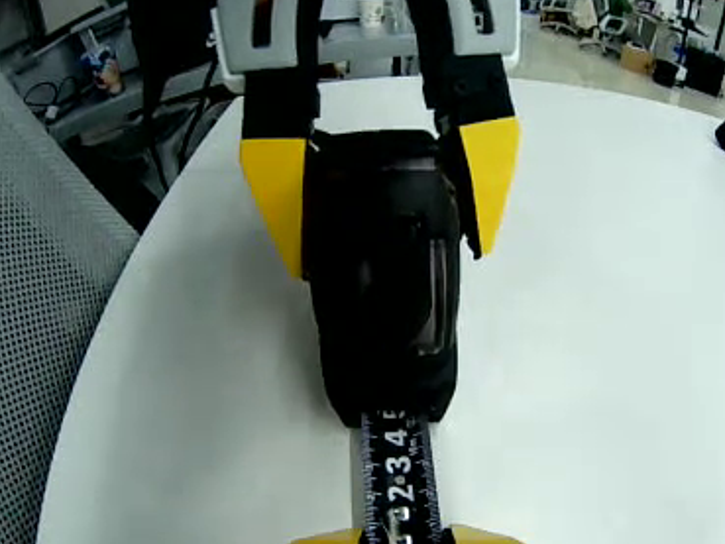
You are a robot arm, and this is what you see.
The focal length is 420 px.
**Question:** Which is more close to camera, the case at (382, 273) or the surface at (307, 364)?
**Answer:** The case at (382, 273)

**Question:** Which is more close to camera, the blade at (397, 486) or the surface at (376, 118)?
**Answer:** The blade at (397, 486)

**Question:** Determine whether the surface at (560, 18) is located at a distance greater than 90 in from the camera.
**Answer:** Yes

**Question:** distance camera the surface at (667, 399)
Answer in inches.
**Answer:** About 5.4 in

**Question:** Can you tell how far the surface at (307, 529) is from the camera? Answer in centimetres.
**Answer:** About 11.7 cm

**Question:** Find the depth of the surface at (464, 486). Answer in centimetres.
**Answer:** About 12.4 cm

